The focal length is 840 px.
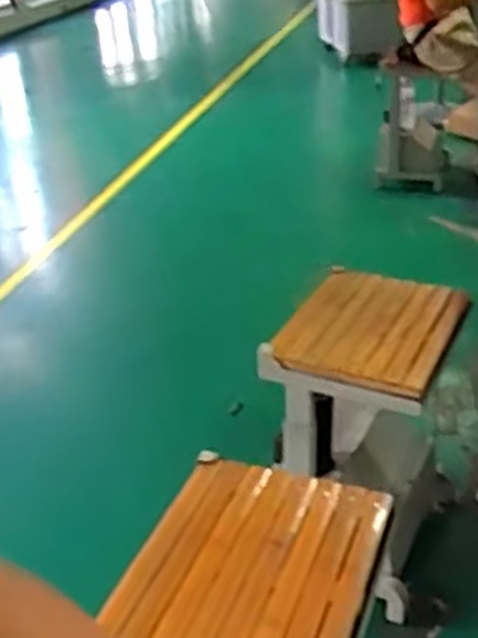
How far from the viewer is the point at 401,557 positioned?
158.7 centimetres

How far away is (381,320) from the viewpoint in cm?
152.4

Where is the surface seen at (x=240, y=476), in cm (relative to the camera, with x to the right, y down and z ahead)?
(0.3, 22.0, 118.7)

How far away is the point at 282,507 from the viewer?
44.63 inches

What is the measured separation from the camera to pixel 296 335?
148.1 centimetres

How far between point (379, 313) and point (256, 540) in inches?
23.56

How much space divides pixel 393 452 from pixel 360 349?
1.088ft

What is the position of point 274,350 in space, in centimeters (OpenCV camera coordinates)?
(6.2, 5.4, 145.3)

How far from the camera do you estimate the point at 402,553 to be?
158.8 cm

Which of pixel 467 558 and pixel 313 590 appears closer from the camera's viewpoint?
pixel 313 590

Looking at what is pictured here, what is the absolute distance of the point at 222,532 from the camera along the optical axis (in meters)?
1.096

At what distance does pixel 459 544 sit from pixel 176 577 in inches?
35.29

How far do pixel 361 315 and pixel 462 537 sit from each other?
559mm

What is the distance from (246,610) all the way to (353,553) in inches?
6.44

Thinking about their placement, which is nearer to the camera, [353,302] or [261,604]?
[261,604]

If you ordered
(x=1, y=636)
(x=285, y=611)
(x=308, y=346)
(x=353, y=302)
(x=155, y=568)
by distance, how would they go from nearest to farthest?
(x=1, y=636) < (x=285, y=611) < (x=155, y=568) < (x=308, y=346) < (x=353, y=302)

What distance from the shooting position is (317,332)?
1482mm

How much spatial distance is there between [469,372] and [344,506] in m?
1.258

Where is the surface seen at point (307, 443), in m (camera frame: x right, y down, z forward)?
(0.123, 0.220, 1.498)

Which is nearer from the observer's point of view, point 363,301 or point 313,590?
point 313,590

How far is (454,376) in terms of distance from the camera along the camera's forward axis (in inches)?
89.95

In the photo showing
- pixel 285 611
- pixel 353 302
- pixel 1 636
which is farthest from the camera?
pixel 353 302

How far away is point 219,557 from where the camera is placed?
41.94 inches
